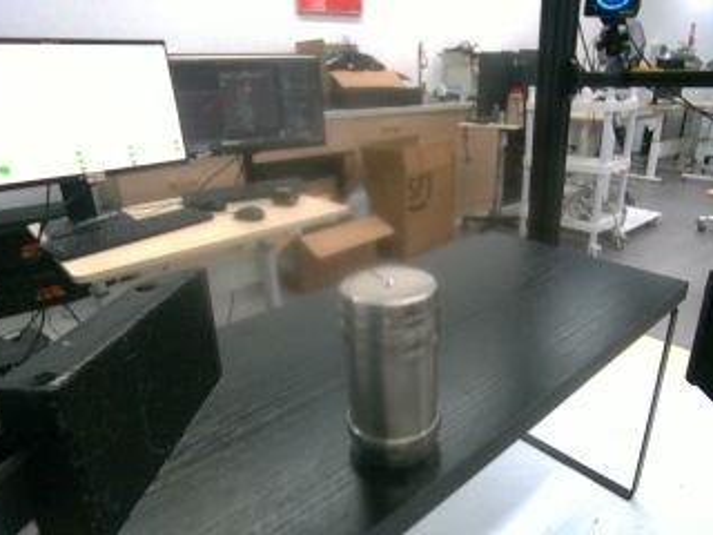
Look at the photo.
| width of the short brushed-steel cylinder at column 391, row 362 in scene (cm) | 3.7 |
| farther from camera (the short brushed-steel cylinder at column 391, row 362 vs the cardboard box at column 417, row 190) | cardboard box |
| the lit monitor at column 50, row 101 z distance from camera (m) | 1.251 |
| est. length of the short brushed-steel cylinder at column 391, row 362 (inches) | 3.4 |
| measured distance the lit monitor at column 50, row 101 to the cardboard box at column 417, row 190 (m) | 1.808 |
